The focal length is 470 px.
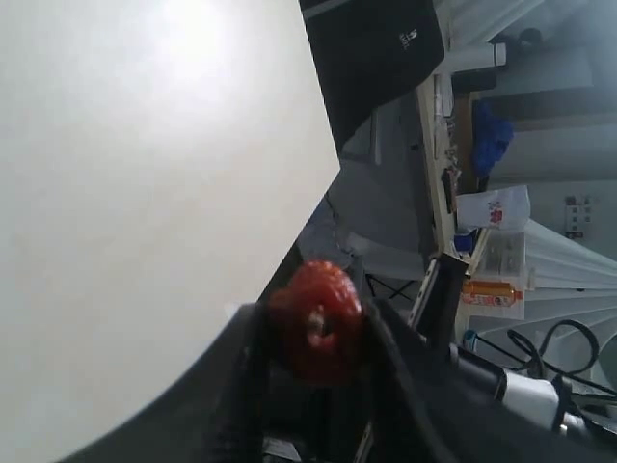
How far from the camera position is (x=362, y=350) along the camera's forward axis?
0.108 meters

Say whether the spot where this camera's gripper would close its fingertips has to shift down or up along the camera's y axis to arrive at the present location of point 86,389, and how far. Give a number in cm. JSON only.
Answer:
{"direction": "down", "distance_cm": 10.7}

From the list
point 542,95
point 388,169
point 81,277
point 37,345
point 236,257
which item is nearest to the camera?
point 37,345

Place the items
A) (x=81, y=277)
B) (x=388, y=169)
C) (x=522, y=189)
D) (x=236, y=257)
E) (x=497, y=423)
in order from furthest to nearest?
(x=388, y=169)
(x=522, y=189)
(x=236, y=257)
(x=81, y=277)
(x=497, y=423)

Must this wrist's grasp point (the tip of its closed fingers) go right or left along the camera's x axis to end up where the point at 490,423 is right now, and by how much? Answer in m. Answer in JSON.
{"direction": "right", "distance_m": 0.023}

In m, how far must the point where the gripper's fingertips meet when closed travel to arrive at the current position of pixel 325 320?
0.015

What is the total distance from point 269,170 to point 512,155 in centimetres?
416.9

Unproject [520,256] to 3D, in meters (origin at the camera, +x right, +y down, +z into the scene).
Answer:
(0.971, 0.210, 2.177)

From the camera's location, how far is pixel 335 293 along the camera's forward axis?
0.108 metres

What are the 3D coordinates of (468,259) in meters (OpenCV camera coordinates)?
(0.703, 0.218, 2.078)

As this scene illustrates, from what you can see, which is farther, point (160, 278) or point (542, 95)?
point (542, 95)

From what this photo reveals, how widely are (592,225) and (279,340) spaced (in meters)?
5.589

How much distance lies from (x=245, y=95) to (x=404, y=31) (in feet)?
2.734

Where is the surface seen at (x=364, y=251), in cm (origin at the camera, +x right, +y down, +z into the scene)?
(32.7, 23.3, 266.6)

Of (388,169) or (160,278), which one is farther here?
(388,169)

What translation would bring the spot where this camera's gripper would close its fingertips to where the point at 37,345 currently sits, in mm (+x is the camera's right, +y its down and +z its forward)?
(-191, 63, 217)

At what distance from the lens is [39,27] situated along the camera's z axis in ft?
1.117

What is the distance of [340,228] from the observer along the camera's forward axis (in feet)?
8.550

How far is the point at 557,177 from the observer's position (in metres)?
4.679

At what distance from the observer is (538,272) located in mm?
2501

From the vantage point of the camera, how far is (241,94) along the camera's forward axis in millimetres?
570

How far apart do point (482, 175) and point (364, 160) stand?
0.492 meters

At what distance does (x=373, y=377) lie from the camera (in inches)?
3.99

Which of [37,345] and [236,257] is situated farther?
[236,257]

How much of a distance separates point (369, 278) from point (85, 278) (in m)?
2.604

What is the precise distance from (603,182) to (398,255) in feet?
10.469

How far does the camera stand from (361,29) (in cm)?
120.9
